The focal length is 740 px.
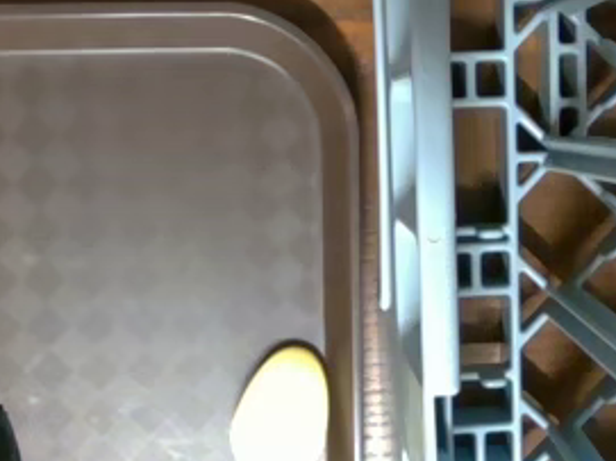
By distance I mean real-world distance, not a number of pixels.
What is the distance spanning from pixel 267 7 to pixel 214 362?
0.132 metres

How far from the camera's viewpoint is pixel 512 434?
0.268 metres

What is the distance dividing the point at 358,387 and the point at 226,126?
108mm

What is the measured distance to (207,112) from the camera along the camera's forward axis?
0.268m

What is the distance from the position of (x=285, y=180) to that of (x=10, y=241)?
10.3 centimetres

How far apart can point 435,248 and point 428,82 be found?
3.9 cm

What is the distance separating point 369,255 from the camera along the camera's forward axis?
0.894 ft

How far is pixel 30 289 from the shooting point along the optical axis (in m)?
0.281

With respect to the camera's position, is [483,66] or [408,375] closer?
[408,375]

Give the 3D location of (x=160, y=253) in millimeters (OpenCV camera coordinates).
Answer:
(-53, 8, 277)

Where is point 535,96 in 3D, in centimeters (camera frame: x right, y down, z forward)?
(8.1, -4.8, 25.6)

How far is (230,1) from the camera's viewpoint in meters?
0.265

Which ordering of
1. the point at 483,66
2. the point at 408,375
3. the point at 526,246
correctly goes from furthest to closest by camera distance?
the point at 526,246 > the point at 483,66 > the point at 408,375

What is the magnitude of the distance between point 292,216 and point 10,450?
0.585ft

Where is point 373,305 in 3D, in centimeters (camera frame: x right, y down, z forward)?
(2.5, 2.8, 27.5)

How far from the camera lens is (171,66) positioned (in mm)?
266

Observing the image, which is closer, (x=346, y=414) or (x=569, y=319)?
(x=569, y=319)

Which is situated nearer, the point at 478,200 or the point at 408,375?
the point at 408,375

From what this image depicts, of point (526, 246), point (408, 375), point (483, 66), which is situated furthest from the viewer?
point (526, 246)

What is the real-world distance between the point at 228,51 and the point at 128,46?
3.5 centimetres

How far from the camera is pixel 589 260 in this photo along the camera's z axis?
26.5cm

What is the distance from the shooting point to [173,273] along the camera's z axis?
278mm

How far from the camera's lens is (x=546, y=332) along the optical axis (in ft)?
0.902
